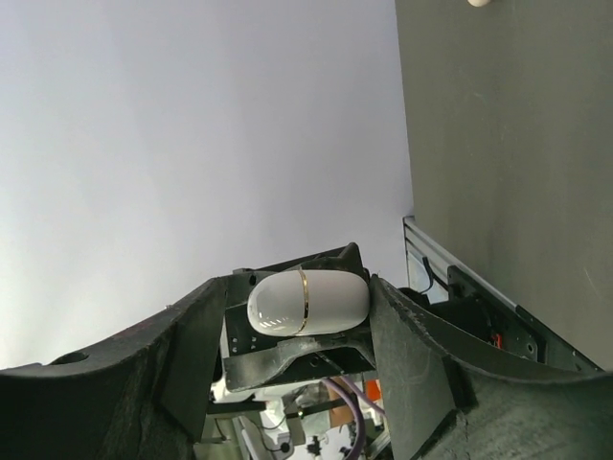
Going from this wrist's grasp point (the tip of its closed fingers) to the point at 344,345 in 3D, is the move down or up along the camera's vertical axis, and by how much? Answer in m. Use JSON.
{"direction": "down", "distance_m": 0.028}

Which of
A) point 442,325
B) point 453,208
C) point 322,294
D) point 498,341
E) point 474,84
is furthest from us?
point 453,208

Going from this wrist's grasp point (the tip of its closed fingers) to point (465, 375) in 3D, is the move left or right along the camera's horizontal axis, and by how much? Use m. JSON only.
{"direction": "right", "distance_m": 0.030}

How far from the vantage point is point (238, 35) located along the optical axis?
614 millimetres

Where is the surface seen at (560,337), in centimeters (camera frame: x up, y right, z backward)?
(-9.7, 23.6, -34.5)

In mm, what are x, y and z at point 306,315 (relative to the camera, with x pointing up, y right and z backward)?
(-29, 0, -130)

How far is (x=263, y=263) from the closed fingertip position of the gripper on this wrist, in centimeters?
59.7

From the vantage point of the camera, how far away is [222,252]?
72.7 centimetres

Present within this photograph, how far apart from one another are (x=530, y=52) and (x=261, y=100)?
17.21 inches

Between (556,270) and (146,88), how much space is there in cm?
63.7

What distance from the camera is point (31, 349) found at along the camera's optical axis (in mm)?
756

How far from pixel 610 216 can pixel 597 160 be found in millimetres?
41

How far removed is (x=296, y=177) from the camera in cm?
69.5

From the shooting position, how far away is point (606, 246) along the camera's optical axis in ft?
0.889

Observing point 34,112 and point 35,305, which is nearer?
point 34,112

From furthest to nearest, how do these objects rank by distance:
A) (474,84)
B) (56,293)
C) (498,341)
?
1. (56,293)
2. (498,341)
3. (474,84)

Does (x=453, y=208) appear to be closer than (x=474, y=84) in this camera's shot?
No

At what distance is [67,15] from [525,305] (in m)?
0.761

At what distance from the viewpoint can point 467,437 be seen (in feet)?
0.201

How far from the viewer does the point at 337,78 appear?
64.5 cm

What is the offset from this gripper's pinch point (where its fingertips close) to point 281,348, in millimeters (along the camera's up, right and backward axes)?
(-39, -9, -45)

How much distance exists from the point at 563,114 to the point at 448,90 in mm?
196

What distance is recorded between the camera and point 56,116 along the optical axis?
62.5 cm

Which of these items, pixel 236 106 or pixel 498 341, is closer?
pixel 498 341

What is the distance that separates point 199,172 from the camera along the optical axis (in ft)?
2.219

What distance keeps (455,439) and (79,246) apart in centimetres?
77.9

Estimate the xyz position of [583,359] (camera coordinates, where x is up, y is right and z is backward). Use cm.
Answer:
(-10.8, 23.7, -31.6)
